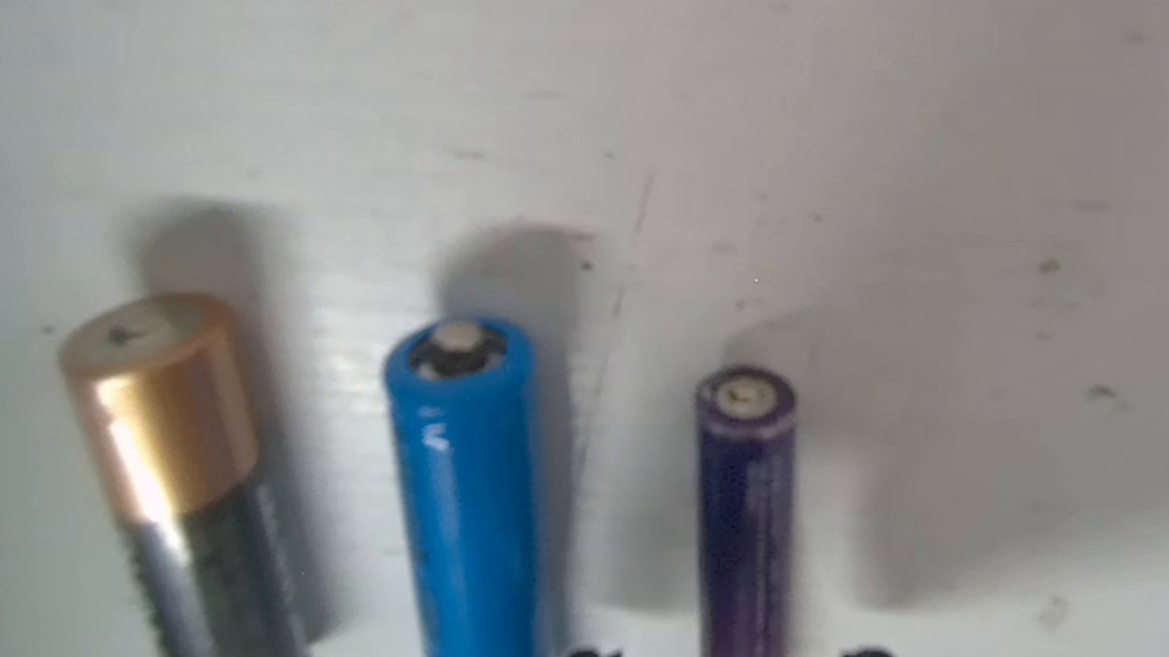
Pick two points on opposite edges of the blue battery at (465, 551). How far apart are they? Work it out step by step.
Actual size ≈ 1.3 cm
Endpoints: (411, 557), (543, 543)
Size in pixels = √((543 - 411)² + (557 - 543)²) = 133 px
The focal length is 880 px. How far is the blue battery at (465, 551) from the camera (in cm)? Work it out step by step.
Depth = focal length · actual size / size in pixels = 880 · 1.3 / 133 = 8.6 cm
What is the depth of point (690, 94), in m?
0.08
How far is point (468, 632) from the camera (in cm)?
8.8
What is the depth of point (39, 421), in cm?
9.3
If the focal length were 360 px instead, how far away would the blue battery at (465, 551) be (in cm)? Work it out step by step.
Depth = focal length · actual size / size in pixels = 360 · 1.3 / 133 = 3.5 cm
